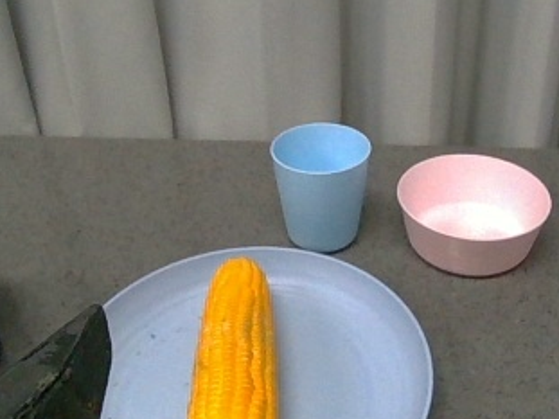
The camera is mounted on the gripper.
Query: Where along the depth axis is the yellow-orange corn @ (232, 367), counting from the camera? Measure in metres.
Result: 0.41 metres
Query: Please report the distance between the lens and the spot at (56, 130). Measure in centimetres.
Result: 77 centimetres
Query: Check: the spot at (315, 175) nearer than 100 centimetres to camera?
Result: yes
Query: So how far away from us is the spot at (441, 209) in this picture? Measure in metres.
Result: 0.60 metres
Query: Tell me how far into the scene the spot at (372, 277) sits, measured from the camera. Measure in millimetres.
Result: 501 millimetres
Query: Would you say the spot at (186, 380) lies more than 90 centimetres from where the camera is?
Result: no
